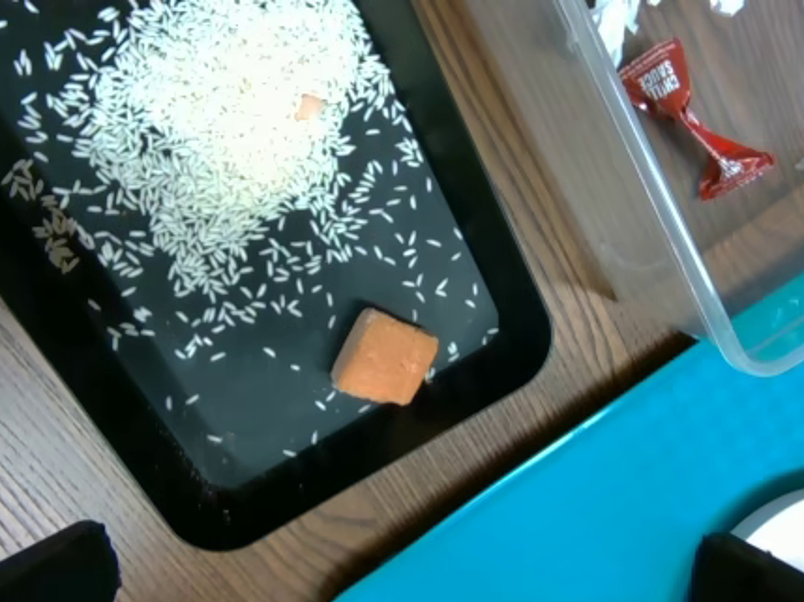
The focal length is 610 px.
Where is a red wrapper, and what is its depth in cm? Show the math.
Location: (655, 77)
Edge pixels: (648, 53), (743, 185)
Apparent size = √((743 - 648)² + (185 - 53)²) = 163 px
Actual size ≈ 8.0 cm
Distance = focal length · actual size / apparent size = 610 · 8.0 / 163 = 29.9 cm
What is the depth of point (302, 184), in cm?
27.1
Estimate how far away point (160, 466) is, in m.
0.27
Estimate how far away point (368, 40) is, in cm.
26.3
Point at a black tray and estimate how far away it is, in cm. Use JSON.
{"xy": [238, 458], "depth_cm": 29.2}
